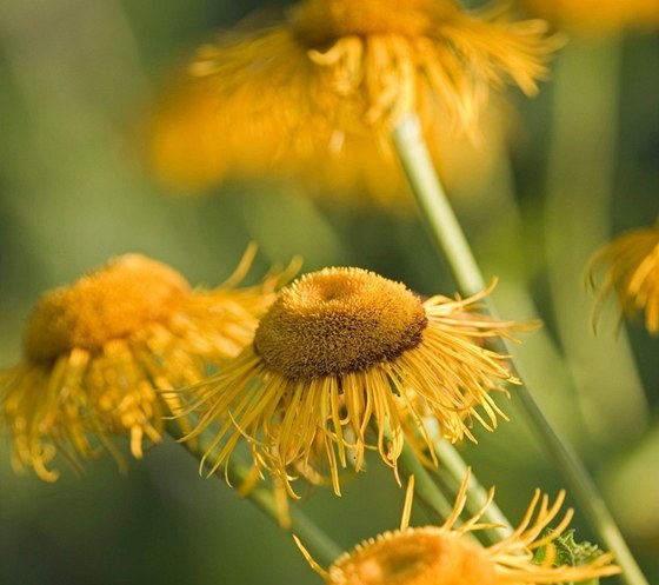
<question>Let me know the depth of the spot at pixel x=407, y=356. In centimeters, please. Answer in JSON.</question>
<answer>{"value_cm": 39.8}</answer>
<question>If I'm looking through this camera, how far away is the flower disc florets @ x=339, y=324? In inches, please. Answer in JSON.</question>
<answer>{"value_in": 15.5}</answer>
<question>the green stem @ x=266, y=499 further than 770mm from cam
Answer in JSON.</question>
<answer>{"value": false}</answer>
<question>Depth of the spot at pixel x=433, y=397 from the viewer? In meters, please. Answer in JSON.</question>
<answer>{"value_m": 0.396}</answer>
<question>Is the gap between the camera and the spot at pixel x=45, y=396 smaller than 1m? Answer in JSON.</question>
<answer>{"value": true}</answer>
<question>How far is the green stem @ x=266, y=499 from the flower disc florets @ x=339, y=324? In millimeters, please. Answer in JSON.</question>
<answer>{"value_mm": 47}</answer>
